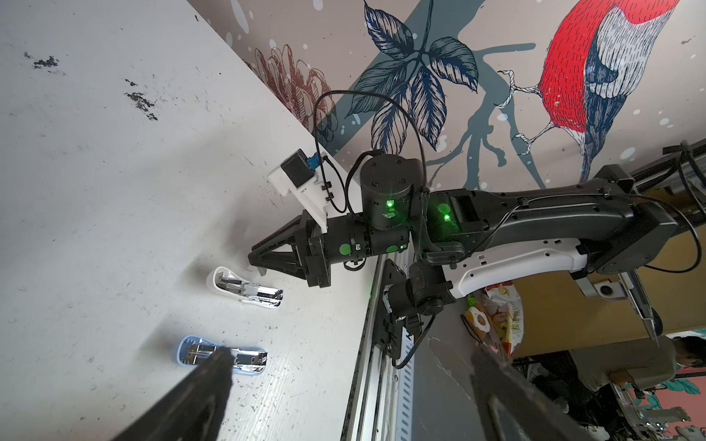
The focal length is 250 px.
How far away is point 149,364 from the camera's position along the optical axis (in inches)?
9.64

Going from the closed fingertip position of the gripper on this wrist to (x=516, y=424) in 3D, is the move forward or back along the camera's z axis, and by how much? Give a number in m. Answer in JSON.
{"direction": "back", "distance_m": 0.022}

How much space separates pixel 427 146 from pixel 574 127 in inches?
11.87

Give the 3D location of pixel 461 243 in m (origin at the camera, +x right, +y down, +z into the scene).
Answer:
(0.133, 0.032, 0.300)

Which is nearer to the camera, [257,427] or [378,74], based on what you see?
[257,427]

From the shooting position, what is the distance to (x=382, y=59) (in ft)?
1.771

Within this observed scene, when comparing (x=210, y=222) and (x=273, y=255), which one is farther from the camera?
(x=210, y=222)

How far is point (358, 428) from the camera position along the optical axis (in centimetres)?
36.8

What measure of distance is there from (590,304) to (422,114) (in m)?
0.965

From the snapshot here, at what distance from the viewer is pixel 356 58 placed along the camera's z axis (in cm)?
55.4

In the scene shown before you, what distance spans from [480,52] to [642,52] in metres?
0.268

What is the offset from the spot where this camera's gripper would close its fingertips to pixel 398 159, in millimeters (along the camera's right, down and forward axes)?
(52, -108, 178)

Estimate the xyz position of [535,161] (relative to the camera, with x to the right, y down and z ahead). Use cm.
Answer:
(43.7, -11.9, 58.9)

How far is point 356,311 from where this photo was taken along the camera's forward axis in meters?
0.465

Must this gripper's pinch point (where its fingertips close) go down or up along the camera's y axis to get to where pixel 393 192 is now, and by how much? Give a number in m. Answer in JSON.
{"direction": "up", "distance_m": 0.072}

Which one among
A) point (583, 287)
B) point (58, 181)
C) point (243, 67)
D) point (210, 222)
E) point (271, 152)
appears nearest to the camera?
point (58, 181)

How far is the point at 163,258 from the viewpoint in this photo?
29.3cm

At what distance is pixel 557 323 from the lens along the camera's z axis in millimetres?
1024

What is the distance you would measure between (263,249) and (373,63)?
45.5cm

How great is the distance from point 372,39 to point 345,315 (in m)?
0.521

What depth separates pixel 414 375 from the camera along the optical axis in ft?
1.616

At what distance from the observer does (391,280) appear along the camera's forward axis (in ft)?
1.863

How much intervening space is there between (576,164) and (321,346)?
2.203ft

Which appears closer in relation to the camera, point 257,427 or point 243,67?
point 257,427

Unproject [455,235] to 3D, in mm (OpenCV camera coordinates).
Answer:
(124, 23, 295)

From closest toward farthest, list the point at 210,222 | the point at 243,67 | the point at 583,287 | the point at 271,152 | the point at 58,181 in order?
the point at 58,181 → the point at 210,222 → the point at 271,152 → the point at 243,67 → the point at 583,287

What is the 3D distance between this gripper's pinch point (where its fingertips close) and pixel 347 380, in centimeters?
35.0
